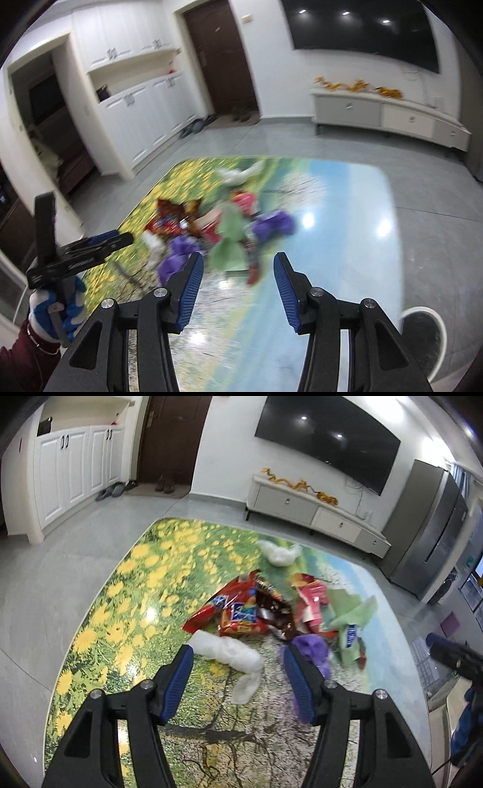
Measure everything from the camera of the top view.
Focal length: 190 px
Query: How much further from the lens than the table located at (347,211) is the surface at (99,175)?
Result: 217.4 centimetres
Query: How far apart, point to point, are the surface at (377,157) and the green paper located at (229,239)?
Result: 144.7 centimetres
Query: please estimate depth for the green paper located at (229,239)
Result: 23.3 centimetres
